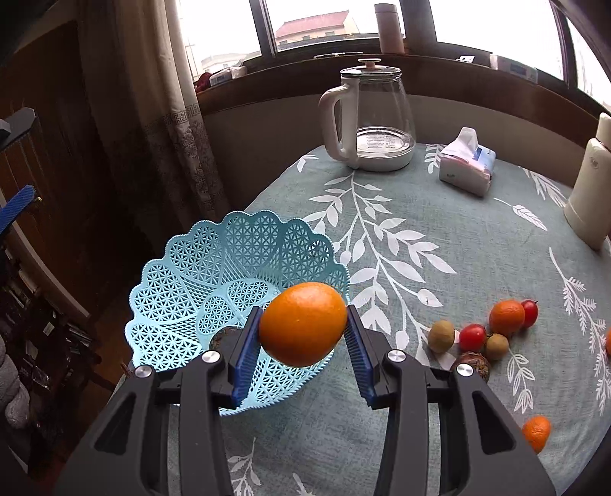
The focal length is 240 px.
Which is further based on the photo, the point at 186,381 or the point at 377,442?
the point at 377,442

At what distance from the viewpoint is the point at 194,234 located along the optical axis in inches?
10.11

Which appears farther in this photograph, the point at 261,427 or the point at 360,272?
the point at 360,272

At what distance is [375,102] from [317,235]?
279mm

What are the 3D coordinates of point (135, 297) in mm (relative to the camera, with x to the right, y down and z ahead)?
(-172, 46, 193)

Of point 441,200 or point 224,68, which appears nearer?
point 441,200

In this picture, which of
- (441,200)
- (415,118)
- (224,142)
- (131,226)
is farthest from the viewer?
(131,226)

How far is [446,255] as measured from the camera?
9.57 inches

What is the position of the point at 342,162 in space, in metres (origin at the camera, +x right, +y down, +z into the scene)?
(0.078, -0.178, 0.440)

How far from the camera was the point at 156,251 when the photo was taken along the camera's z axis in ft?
4.674

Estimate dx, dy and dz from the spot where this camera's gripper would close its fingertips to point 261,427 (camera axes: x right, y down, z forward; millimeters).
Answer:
(-36, 111, 25)

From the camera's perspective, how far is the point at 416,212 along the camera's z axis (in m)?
0.297

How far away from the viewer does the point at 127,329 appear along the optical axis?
0.533 feet

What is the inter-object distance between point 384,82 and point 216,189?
2.681 ft

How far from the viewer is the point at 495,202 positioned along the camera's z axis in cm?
28.5

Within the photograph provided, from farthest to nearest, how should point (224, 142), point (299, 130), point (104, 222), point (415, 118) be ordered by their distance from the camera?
point (104, 222) > point (224, 142) > point (299, 130) > point (415, 118)

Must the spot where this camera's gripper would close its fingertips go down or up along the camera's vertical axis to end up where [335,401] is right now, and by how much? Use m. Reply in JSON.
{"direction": "down", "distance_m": 0.087}

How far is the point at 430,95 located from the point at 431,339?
59.1 cm

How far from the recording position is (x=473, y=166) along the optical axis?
0.940 feet

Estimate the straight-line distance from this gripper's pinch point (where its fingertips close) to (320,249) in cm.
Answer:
11.1

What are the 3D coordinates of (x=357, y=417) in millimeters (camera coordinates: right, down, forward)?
(43, 132, 151)

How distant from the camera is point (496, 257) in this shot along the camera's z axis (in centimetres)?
22.1

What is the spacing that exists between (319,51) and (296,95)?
0.659 feet

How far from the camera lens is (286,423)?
6.10 inches

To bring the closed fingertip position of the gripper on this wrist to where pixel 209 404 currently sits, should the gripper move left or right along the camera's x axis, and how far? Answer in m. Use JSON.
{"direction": "left", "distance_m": 0.028}

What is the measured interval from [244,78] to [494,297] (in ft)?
2.897

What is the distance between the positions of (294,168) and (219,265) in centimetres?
25.5
